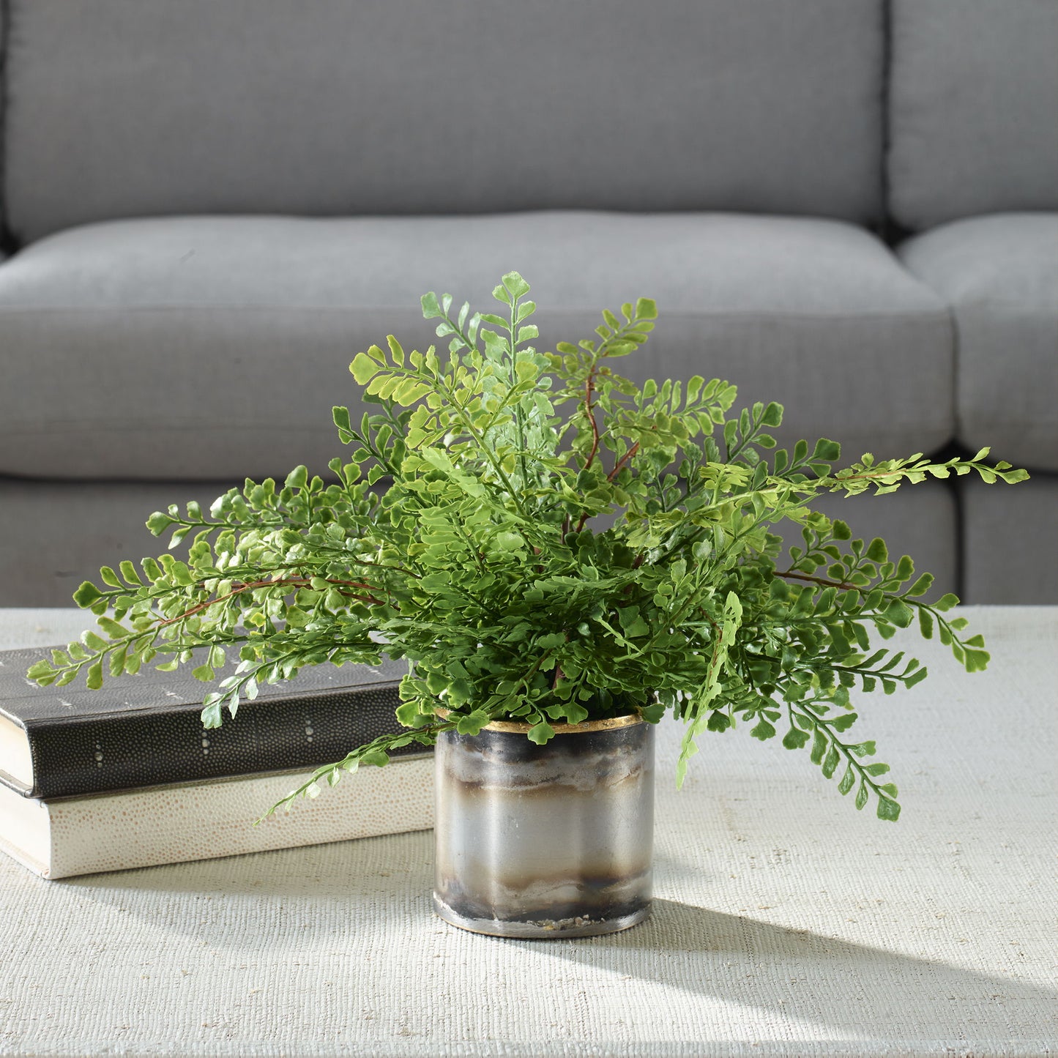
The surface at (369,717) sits 127 cm from the camera.
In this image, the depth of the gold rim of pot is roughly 111 cm.
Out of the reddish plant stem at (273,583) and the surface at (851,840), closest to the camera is the reddish plant stem at (273,583).
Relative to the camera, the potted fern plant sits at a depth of 108 cm.
